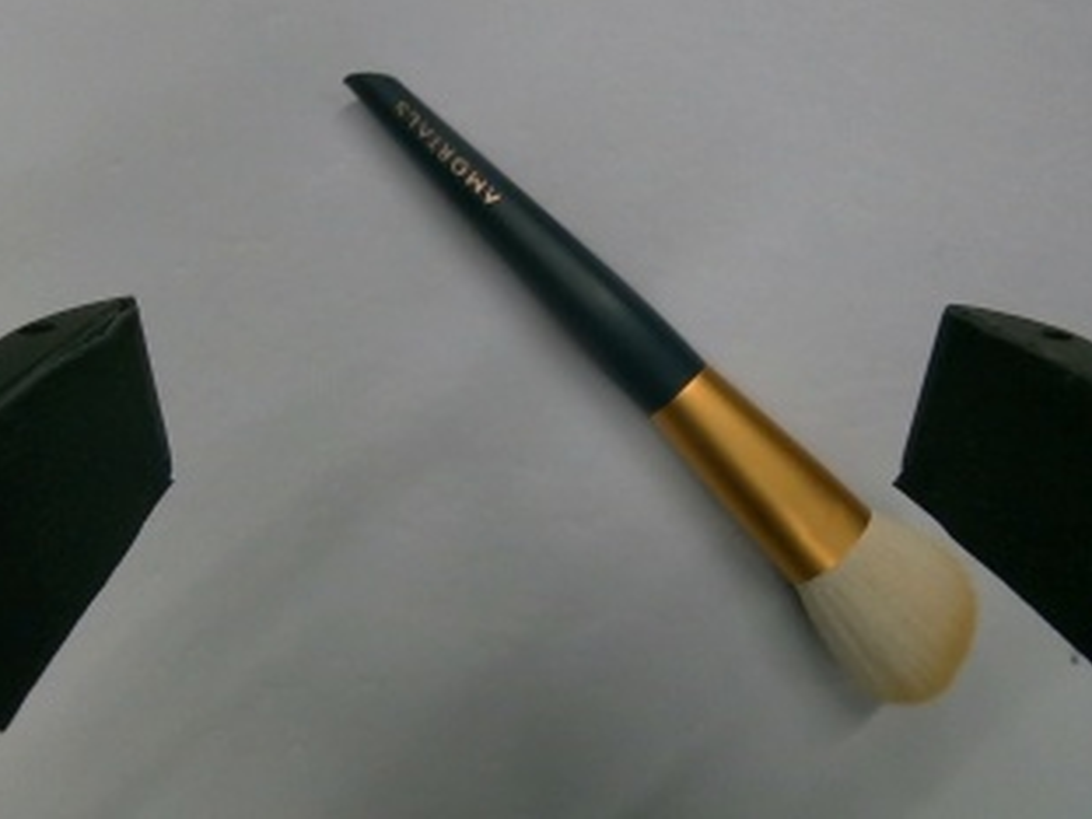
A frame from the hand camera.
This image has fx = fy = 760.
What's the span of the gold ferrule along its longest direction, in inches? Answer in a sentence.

From one end to the other, the gold ferrule is roughly 2 inches.

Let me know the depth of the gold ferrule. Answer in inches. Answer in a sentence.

Looking through the camera, the gold ferrule is about 6 inches away.

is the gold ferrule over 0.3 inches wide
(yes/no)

Yes.

